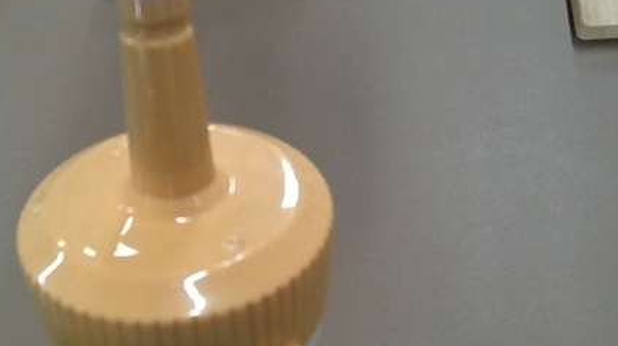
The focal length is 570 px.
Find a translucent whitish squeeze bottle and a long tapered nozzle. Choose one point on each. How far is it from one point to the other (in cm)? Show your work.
Translucent whitish squeeze bottle: pixel (175, 244), depth ≈ 7.9 cm
Long tapered nozzle: pixel (165, 101), depth ≈ 7.7 cm
Offset in the image plane ≈ 2.0 cm
Depth offset = 7.9 - 7.7 = 0.2 cm
Distance = √(offset in the image plane² + depth offset²) = √(2.0² + 0.2²) = 2.0 cm
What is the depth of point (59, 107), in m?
0.480
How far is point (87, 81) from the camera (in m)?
0.483
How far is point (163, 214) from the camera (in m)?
0.083
